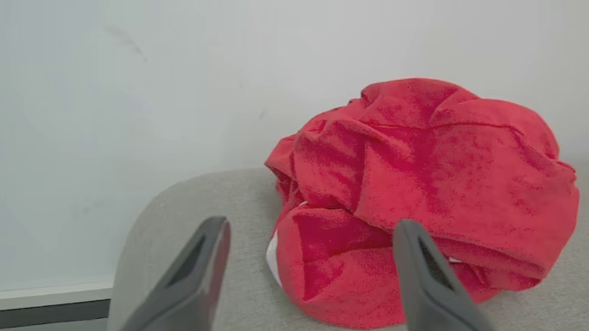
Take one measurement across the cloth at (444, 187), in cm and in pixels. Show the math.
Real span ≈ 17.2 cm
Edge pixels: (274, 232), (557, 158)
Span in the image = √((557 − 274)² + (232 − 158)²) = 293 px
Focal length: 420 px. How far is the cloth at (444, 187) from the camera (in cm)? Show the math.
Depth = focal length × real span ÷ span in the image = 420 × 17.2 ÷ 293 = 24.7 cm
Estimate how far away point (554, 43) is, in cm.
60.5
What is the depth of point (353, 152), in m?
0.28
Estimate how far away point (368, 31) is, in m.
0.53
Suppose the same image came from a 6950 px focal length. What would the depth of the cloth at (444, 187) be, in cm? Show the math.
Depth = focal length × real span ÷ span in the image = 6950 × 17.2 ÷ 293 = 408.0 cm
